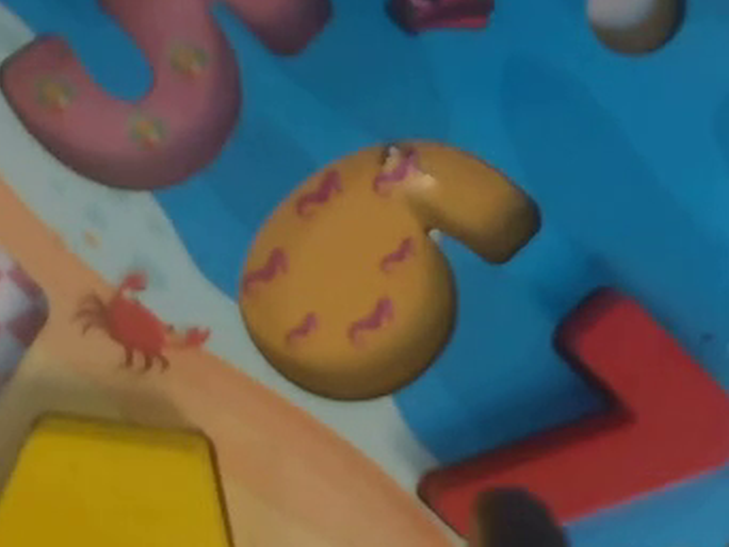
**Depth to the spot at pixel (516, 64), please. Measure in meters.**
0.171 m.

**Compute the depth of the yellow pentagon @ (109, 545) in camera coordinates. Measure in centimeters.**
17.0 cm.

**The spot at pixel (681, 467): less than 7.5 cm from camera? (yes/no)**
No.

